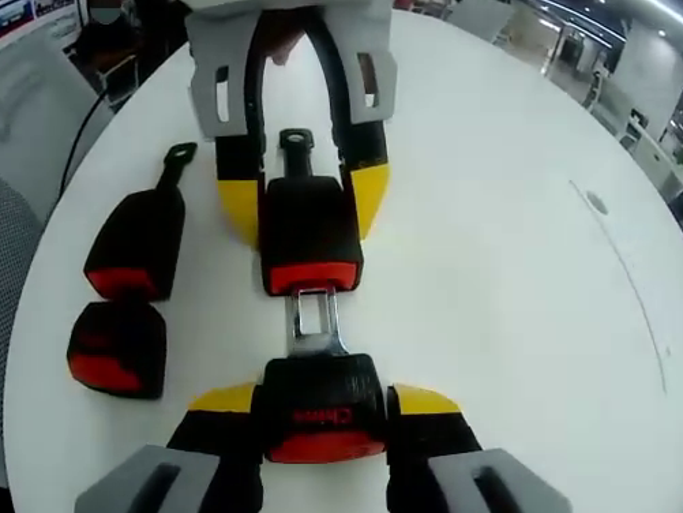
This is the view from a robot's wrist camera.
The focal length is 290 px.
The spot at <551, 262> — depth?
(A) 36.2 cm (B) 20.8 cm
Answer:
B
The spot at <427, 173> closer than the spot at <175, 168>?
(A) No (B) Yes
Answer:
A
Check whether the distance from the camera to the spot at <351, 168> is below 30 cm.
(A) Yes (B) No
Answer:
A
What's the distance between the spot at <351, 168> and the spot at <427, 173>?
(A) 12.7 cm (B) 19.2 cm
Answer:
A
